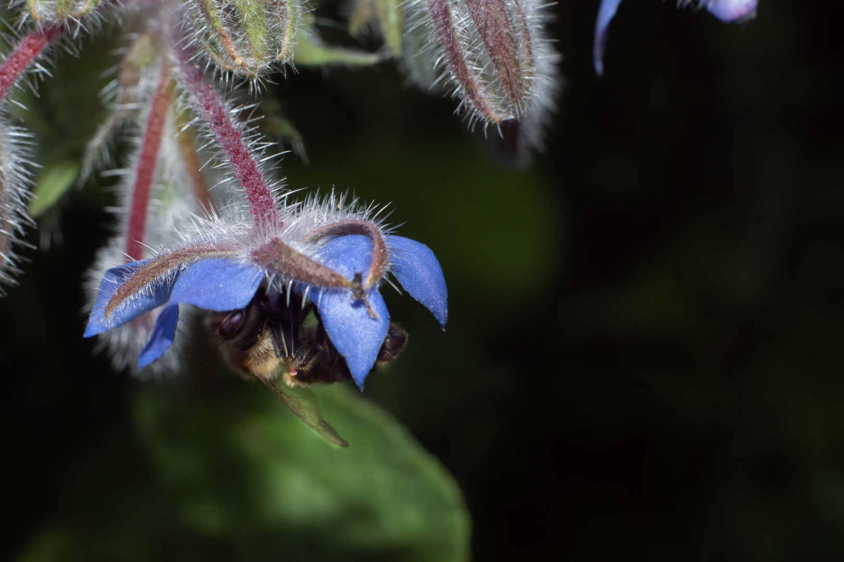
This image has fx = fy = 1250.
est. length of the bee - 0.5 in
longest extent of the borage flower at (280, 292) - 0.9 in
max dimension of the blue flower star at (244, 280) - 0.9 in
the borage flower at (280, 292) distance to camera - 3.4 in
